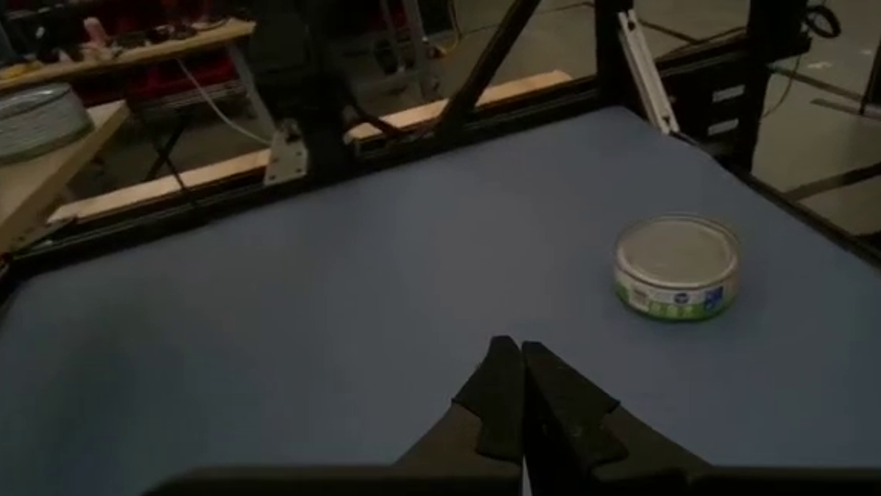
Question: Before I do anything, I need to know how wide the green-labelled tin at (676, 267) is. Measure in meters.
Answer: 0.08

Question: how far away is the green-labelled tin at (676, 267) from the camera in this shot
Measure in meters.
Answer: 0.33

